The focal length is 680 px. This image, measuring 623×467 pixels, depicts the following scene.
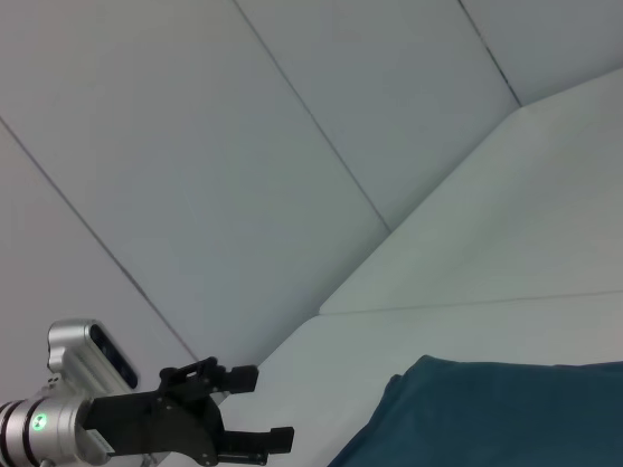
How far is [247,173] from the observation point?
1055mm

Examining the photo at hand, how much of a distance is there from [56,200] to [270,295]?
0.338 meters

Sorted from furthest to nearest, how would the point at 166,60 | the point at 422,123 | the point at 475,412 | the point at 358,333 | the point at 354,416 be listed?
the point at 422,123 > the point at 166,60 > the point at 358,333 > the point at 354,416 > the point at 475,412

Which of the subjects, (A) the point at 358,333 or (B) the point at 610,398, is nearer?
(B) the point at 610,398

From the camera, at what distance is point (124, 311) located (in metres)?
0.945

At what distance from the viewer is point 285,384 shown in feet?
2.808

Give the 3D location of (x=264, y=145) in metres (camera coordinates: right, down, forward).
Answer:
(-0.074, -0.139, 1.073)

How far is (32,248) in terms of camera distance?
90.0 cm

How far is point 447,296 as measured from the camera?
77.6cm

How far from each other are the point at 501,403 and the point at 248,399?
17.26 inches

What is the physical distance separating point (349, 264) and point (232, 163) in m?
0.257

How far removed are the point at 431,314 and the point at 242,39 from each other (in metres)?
0.557

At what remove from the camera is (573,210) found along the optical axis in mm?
764

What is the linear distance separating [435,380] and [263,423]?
0.871 ft

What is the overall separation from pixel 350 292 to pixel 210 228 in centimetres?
23.0

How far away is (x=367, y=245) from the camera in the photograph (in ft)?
3.753

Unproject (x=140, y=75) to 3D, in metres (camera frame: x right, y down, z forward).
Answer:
(-0.247, -0.229, 0.990)

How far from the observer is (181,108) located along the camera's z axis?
1015 mm

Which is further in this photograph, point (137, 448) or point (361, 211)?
point (361, 211)

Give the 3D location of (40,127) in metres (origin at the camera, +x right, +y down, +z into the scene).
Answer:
(-0.363, -0.142, 0.921)

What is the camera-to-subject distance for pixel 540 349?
56.8 centimetres

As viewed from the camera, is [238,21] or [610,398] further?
[238,21]

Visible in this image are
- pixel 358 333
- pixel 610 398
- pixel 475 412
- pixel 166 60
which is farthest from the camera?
pixel 166 60
